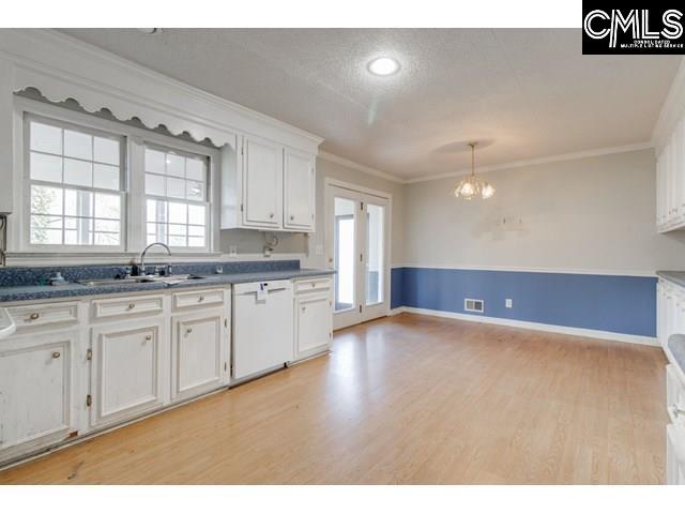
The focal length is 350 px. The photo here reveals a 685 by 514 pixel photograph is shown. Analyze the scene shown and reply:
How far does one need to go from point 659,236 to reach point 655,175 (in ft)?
2.36

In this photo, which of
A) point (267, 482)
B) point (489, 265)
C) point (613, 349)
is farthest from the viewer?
point (489, 265)

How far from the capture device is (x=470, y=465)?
1.86m

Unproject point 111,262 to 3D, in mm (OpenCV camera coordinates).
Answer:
(-1745, 45, 2652)

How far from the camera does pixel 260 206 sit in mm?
3406

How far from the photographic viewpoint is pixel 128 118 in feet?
8.22

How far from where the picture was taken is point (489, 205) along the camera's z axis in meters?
5.32

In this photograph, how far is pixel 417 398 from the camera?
270 cm

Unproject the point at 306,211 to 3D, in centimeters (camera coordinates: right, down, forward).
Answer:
(-40, -51, 390)

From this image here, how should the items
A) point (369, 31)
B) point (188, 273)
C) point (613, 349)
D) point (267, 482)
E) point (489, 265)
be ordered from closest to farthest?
point (267, 482) < point (369, 31) < point (188, 273) < point (613, 349) < point (489, 265)

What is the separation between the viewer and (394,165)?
525 centimetres

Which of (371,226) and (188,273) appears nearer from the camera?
(188,273)

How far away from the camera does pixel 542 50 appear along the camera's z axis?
88.4 inches

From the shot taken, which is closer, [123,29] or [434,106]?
[123,29]

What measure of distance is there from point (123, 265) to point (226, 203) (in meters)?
1.02

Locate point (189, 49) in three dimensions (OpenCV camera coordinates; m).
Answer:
(-0.99, -1.35, 2.28)

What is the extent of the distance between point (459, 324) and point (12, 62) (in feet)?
17.4

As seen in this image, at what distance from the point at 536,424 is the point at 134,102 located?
3.56 m

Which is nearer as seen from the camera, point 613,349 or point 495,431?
point 495,431

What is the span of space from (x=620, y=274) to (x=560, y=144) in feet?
5.81

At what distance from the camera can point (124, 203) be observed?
9.09ft

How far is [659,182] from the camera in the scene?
389cm

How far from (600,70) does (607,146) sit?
227 centimetres
